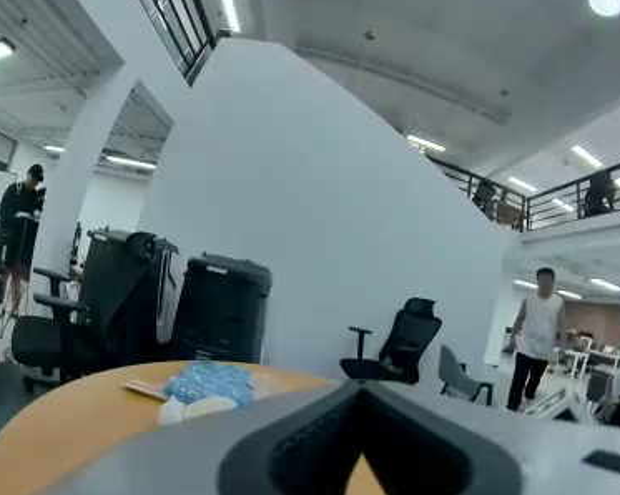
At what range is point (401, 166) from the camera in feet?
8.011

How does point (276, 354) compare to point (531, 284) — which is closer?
point (276, 354)

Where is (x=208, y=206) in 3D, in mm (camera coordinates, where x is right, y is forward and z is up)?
(-959, 2361, 382)

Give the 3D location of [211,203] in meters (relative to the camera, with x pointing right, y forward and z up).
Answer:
(-0.929, 2.365, 0.413)

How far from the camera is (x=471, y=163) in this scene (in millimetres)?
6211

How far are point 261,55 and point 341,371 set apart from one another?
11.443 feet

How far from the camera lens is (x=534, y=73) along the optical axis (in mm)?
3049

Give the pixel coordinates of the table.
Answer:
(52, 434)

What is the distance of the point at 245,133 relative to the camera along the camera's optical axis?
243.9cm

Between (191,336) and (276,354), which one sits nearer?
(191,336)

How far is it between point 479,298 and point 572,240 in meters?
2.345

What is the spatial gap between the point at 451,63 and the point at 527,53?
1.514 metres

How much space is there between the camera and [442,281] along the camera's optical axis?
233.4cm

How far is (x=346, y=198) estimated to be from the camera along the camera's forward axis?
2392mm

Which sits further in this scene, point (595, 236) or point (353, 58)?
point (353, 58)

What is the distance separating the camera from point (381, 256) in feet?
7.695

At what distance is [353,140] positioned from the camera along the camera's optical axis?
8.055 ft

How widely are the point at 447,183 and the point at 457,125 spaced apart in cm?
443.5
